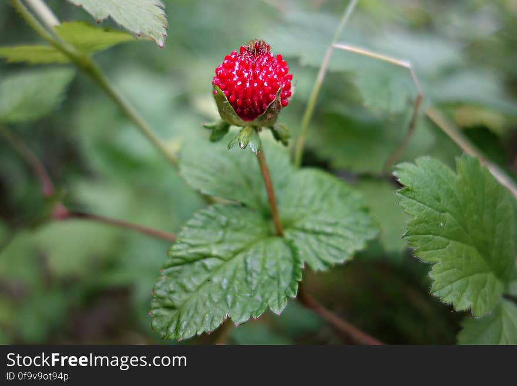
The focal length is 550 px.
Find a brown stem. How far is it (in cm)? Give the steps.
Location: (120, 224)
Endpoints: (60, 216), (175, 237)
Size in pixels = sqrt((175 - 60)**2 + (237 - 216)**2) = 117 px
Real size ~ 2.4 cm
Depth = focal length * real size / size in pixels = 550 * 2.4 / 117 = 11.3 cm
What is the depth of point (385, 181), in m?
0.119
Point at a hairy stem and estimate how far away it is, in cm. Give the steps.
Location: (270, 193)
Endpoints: (259, 151), (281, 236)
Size in pixels = sqrt((281 - 259)**2 + (236 - 151)**2) = 88 px
Real size ~ 1.4 cm
Depth = focal length * real size / size in pixels = 550 * 1.4 / 88 = 8.8 cm
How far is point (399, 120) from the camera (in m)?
0.137
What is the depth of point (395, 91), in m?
0.112
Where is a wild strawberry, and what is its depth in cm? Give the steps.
Location: (253, 80)
Endpoints: (214, 91), (288, 69)
Size in pixels = sqrt((288 - 214)**2 + (91 - 69)**2) = 77 px
Real size ~ 1.1 cm
Depth = focal length * real size / size in pixels = 550 * 1.1 / 77 = 7.9 cm
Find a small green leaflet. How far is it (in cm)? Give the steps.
Location: (460, 230)
Endpoints: (430, 158), (490, 309)
Size in pixels = sqrt((490 - 430)**2 + (309 - 158)**2) = 162 px
Real size ~ 2.5 cm
Depth = focal length * real size / size in pixels = 550 * 2.5 / 162 = 8.5 cm
